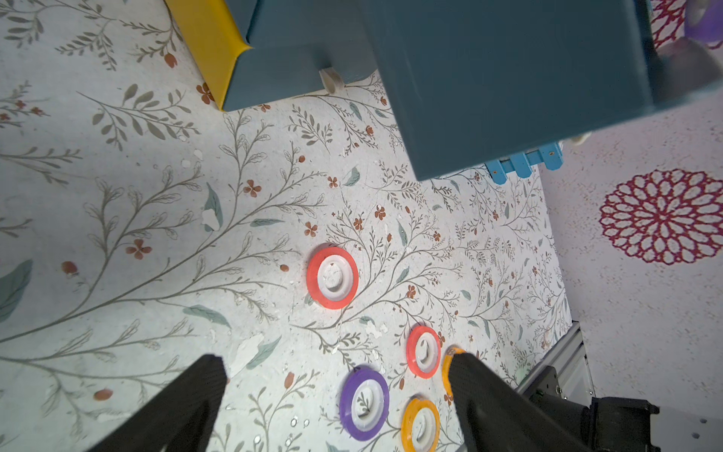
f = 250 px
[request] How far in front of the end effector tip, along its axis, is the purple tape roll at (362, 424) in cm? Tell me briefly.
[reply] 6.9 cm more.
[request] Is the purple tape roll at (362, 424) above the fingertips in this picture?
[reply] No.
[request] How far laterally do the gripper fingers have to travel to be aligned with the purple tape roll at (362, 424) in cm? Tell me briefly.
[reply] Roughly 1.8 cm right for the purple tape roll at (362, 424).
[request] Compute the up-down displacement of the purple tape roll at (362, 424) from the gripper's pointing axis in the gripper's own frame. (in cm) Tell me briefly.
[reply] 17.5 cm down.
